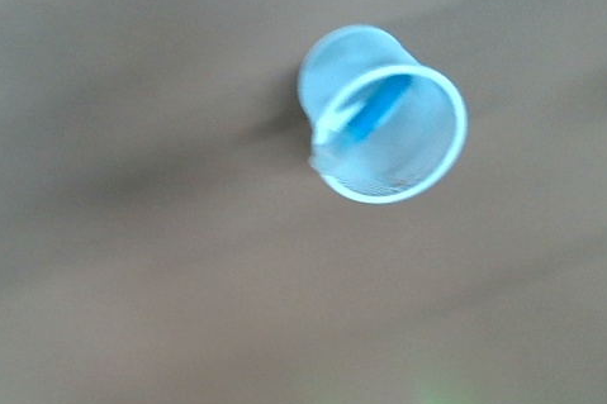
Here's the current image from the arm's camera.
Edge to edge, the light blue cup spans 8.5 cm.
